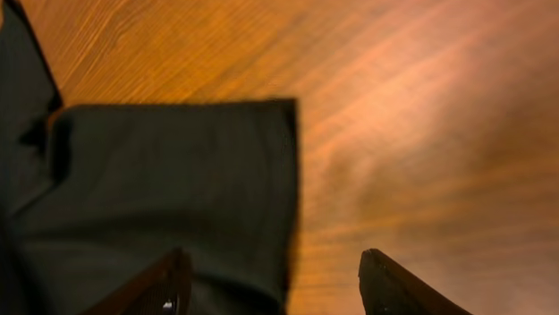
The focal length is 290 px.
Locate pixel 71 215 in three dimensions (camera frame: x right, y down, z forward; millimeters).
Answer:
(-236, 65, 321)

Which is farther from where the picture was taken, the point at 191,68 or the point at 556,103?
the point at 191,68

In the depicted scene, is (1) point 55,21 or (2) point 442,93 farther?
(1) point 55,21

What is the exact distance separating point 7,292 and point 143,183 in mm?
368

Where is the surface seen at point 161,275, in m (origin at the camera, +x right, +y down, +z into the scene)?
(-0.030, 0.029, 0.072)

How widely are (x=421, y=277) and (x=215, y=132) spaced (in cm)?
15.8

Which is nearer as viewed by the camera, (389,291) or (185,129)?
(389,291)

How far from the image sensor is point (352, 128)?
0.535ft

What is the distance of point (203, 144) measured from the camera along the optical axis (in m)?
0.216

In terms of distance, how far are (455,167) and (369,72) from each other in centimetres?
6.4

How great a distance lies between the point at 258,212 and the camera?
0.200m

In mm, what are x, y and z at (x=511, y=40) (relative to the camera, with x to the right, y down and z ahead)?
(100, -51, 126)

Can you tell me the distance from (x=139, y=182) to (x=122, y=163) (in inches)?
1.07

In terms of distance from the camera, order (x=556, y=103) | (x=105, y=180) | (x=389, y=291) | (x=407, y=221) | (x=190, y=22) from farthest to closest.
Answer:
1. (x=105, y=180)
2. (x=190, y=22)
3. (x=407, y=221)
4. (x=556, y=103)
5. (x=389, y=291)

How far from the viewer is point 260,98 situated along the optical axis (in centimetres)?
18.9

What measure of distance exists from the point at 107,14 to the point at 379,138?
253 millimetres

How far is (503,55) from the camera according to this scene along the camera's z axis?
12.8cm

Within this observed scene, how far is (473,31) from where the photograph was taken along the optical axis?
0.433 ft

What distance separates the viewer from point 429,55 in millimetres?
141

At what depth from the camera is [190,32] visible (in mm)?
209

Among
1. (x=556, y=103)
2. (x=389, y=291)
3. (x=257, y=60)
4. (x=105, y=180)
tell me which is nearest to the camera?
(x=389, y=291)

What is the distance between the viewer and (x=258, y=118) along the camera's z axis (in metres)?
0.191

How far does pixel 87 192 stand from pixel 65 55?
142mm
